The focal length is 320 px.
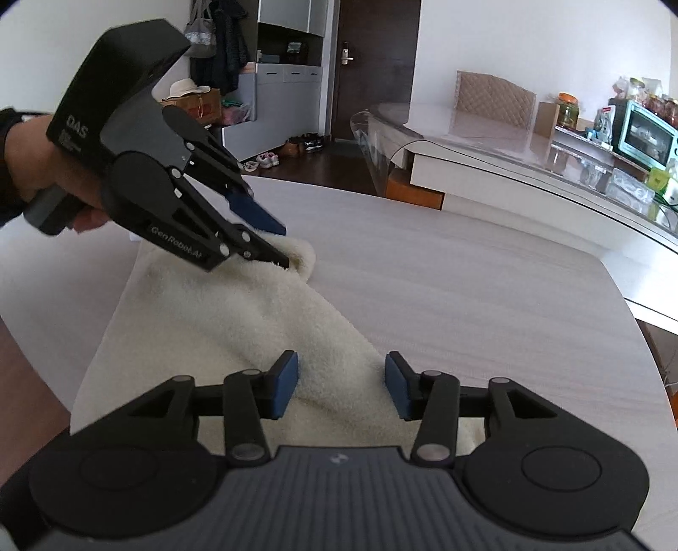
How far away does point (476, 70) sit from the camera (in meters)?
1.29

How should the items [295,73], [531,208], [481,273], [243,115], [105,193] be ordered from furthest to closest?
[295,73] > [243,115] > [531,208] > [481,273] > [105,193]

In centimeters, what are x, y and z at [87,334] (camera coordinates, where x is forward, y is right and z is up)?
(17.3, -18.6, -3.5)

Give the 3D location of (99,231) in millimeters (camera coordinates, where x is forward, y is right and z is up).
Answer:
(294, -292, 66)

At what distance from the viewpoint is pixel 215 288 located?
192mm

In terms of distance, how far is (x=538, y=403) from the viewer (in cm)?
6.9

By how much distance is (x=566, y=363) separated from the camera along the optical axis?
184 mm

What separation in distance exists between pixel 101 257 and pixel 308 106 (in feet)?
10.45

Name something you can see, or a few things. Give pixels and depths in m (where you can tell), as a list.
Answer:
- dark door (375, 63): 2.738 m
- table (466, 276): 0.266 m
- oven (644, 133)

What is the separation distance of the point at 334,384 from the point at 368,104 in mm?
3549

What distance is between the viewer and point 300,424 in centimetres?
13.2

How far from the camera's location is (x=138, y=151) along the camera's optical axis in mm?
139

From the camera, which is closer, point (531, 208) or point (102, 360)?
point (102, 360)

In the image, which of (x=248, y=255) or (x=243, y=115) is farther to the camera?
(x=243, y=115)

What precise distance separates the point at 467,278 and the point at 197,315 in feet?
0.72

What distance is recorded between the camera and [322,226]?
0.32 meters

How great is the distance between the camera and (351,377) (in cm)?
14.8

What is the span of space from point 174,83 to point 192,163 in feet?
7.00
